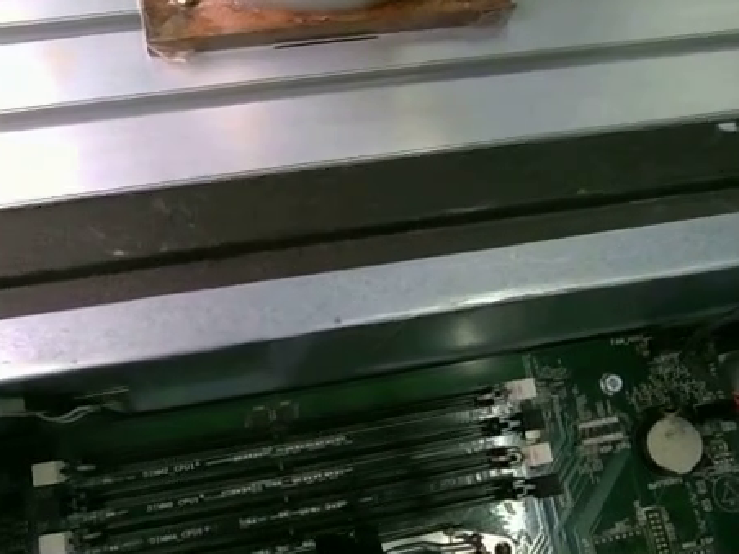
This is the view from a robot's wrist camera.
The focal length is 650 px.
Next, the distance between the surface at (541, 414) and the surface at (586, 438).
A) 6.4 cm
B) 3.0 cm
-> B) 3.0 cm
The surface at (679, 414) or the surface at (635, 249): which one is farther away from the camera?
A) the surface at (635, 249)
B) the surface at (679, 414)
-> B) the surface at (679, 414)
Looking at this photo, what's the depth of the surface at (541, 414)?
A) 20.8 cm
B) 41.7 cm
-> A) 20.8 cm
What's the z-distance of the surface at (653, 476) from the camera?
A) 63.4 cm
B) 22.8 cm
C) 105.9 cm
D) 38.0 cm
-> B) 22.8 cm
